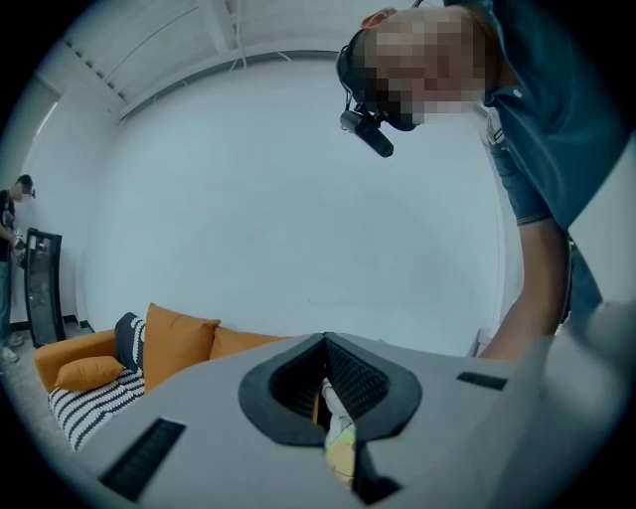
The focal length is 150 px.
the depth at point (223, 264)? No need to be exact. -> Roughly 22in.
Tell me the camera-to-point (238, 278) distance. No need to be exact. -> Roughly 21in.
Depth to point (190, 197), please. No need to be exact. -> Roughly 23in.
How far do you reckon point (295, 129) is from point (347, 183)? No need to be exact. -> Roughly 16in.
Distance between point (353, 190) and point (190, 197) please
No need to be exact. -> Roughly 31in.
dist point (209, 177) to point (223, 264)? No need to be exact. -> Roughly 18in.
